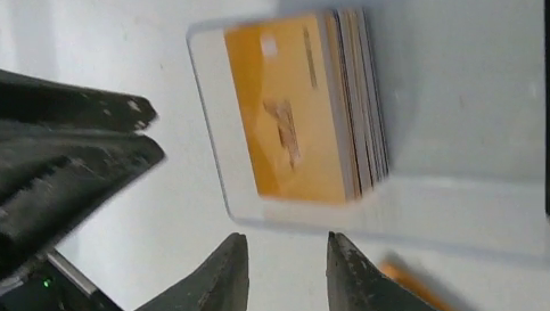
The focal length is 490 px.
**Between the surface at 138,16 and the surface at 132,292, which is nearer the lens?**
That would be the surface at 138,16.

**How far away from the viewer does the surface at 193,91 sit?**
The surface at 193,91 sits about 32.2 centimetres away.

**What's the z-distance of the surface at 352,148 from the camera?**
Roughly 22.0 centimetres.

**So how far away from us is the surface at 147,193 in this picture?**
Around 39.5 centimetres.

